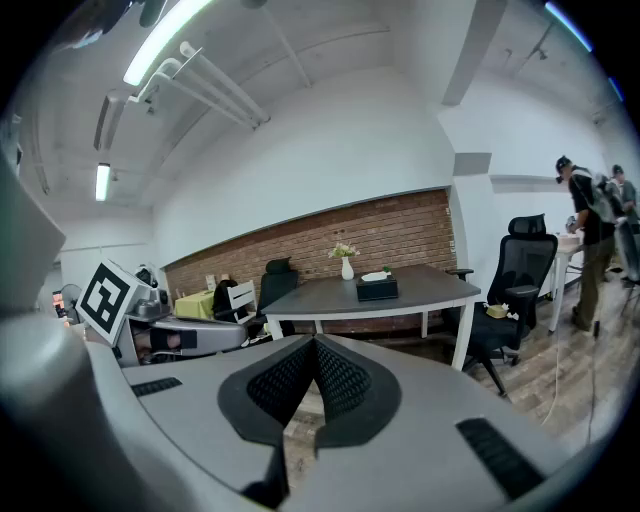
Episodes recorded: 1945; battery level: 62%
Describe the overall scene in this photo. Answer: This is a fisheye view of an indoor workspace with white walls, a low brick section and a wood-look floor. A table with some items on it stands in the middle with office chairs nearby, and people are standing on the right. The gripper fills the bottom of the view.
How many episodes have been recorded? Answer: 1945 episodes.
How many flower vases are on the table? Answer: There is one flower vase on the table.
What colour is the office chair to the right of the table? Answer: Black.
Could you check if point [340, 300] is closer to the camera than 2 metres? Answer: Yes
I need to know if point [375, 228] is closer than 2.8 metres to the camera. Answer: Yes
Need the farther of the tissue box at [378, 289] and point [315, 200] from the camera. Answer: Point [315, 200]
